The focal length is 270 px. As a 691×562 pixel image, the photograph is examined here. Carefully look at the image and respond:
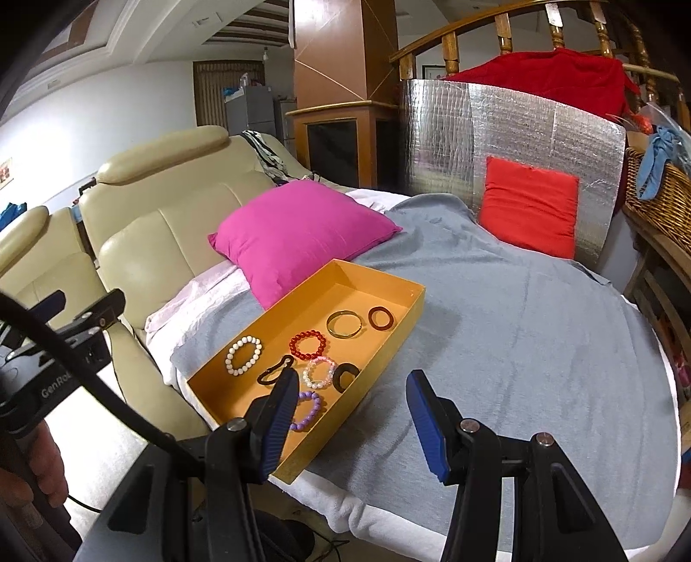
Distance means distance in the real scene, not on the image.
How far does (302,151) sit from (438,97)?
2.244 feet

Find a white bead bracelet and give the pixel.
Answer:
(244, 355)

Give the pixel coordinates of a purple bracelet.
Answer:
(307, 411)

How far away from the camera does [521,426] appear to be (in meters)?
0.278

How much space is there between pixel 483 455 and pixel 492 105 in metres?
1.197

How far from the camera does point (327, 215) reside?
0.602 meters

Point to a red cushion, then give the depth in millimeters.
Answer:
(529, 208), 770 millimeters

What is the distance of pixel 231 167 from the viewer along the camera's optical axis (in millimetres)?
819

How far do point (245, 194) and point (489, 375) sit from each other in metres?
0.851

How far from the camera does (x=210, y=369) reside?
35.4 cm

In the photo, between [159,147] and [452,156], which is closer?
[159,147]

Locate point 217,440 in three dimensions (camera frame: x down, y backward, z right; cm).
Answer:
(4.4, -6.9, -4.3)

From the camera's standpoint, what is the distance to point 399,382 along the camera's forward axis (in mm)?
369

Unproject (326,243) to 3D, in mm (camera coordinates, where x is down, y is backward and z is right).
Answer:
(-130, -560, -52)

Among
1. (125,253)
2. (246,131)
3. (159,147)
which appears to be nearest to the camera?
(125,253)

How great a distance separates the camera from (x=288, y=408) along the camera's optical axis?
103 millimetres

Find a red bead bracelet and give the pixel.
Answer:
(308, 345)

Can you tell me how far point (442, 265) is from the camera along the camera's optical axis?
62.6 centimetres

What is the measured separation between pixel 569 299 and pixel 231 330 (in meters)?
0.780

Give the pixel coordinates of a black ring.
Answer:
(346, 376)

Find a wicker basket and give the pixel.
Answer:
[661,197]

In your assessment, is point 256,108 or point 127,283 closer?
point 127,283

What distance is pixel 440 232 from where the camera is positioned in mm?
711
